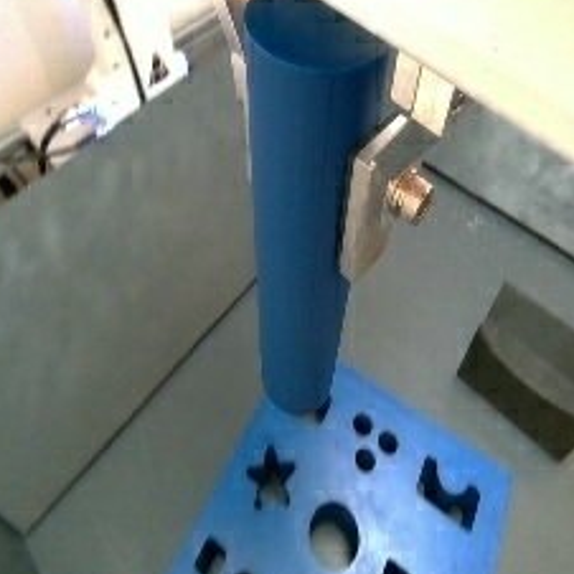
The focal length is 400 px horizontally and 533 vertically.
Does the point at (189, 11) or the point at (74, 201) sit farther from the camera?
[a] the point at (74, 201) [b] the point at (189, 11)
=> [b]
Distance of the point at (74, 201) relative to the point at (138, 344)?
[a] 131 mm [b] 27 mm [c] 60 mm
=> [a]
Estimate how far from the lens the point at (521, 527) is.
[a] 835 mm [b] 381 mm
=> [b]
